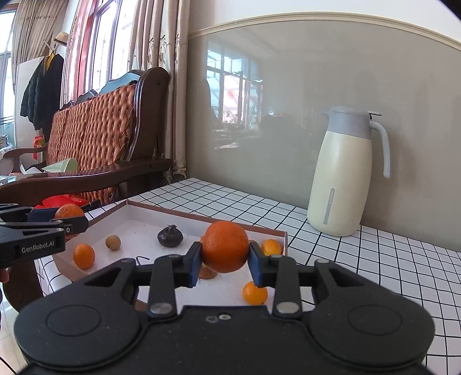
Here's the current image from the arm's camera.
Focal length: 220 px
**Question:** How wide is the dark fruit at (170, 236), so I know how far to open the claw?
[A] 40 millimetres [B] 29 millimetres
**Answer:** A

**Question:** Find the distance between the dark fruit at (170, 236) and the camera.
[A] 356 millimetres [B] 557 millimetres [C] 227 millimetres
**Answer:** A

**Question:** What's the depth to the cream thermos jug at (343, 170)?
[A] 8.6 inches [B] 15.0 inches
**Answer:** B

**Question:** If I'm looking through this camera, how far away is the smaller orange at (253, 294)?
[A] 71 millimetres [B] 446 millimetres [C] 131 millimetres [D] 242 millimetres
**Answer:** D

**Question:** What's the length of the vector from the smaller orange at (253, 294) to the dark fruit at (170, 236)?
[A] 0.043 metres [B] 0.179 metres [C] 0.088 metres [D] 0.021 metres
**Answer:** B

